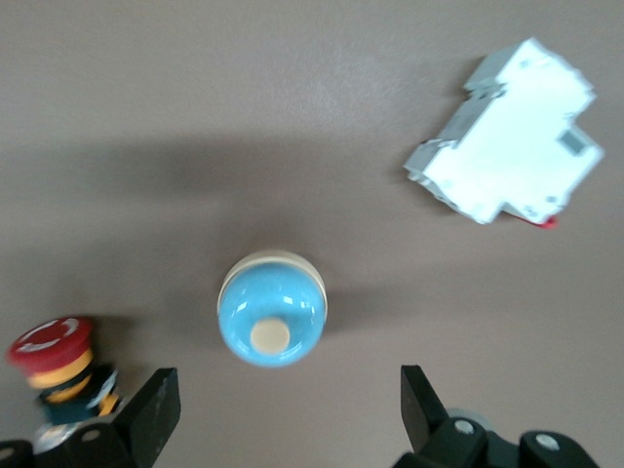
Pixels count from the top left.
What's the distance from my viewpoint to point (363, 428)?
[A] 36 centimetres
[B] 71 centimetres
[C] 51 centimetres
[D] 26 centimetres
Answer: [D] 26 centimetres
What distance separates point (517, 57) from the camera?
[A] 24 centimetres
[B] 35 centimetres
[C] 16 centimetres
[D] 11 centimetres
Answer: [C] 16 centimetres
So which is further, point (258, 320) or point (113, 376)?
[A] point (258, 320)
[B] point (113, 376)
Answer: [B] point (113, 376)
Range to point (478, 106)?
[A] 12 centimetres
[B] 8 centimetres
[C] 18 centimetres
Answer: [C] 18 centimetres
